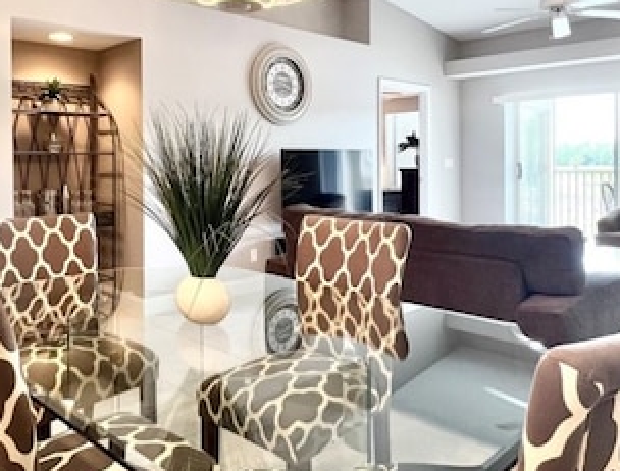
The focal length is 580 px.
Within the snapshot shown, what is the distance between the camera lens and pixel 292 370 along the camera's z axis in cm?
189

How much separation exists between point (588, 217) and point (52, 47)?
6.20 meters

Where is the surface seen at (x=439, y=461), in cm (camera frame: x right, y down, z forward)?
(28, 47, 125)

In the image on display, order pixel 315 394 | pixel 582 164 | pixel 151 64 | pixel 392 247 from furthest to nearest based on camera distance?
1. pixel 582 164
2. pixel 151 64
3. pixel 392 247
4. pixel 315 394

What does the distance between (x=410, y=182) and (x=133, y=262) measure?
11.5ft

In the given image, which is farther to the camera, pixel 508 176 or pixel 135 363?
pixel 508 176

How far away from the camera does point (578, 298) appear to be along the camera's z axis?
9.34ft

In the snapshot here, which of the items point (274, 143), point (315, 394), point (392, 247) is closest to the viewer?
point (315, 394)

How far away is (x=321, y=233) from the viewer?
2520 millimetres

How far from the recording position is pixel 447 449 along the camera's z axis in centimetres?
131

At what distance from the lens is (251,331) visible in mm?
2242

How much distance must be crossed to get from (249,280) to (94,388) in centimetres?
213

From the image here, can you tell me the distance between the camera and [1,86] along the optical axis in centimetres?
390

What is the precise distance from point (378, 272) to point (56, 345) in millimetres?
1188

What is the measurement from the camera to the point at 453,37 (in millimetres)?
7340

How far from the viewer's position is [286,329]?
90.1 inches

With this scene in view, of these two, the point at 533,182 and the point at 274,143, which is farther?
the point at 533,182

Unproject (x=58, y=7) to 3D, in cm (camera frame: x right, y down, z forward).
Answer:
(-175, -161, 413)

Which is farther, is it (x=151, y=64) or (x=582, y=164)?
(x=582, y=164)

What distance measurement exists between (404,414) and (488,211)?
6467mm

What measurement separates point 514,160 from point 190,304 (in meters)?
6.36

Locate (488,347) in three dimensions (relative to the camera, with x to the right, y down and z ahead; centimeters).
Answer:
(62, 38, 200)

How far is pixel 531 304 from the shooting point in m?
2.90
